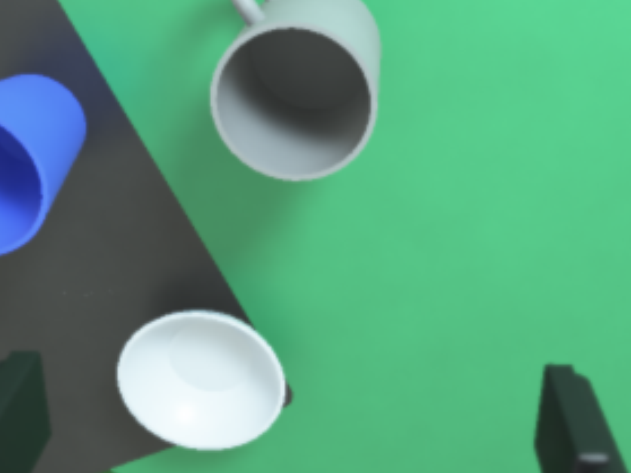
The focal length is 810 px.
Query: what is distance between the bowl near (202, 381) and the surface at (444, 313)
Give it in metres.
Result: Best guess: 0.181 metres.
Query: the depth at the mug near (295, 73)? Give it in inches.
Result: About 19.1 inches from the camera.
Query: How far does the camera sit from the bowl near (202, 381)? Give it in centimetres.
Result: Roughly 59.9 centimetres.
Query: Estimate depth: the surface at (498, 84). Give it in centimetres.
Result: That's 48.1 centimetres.
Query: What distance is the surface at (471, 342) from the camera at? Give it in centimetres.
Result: 56.9 centimetres from the camera.
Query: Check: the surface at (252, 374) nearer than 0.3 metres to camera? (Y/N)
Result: N.
